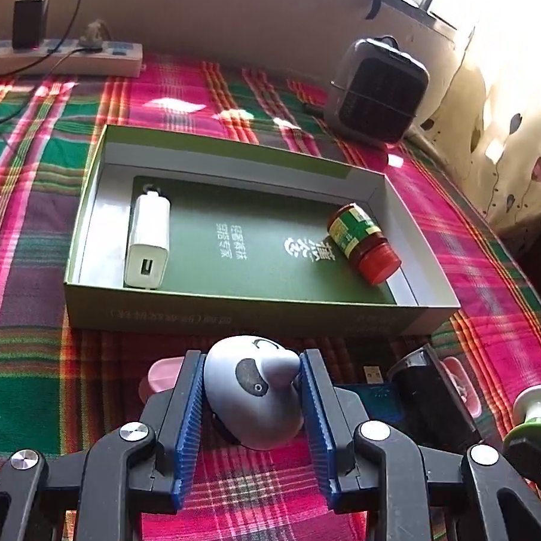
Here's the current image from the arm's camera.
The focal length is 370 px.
If the red-capped jar at pixel (361, 237) is the target, which direction of camera turn would worsen the aim, right or left?
a. left
b. right
a
Which direction, right or left, would a camera pan that heads away from the white charger at pixel (149, 240)?
a. right
b. left
a
From the camera's angle, does the white charger at pixel (149, 240) head right if it's pushed away from the red-capped jar at pixel (361, 237)?
a. no
b. yes
a
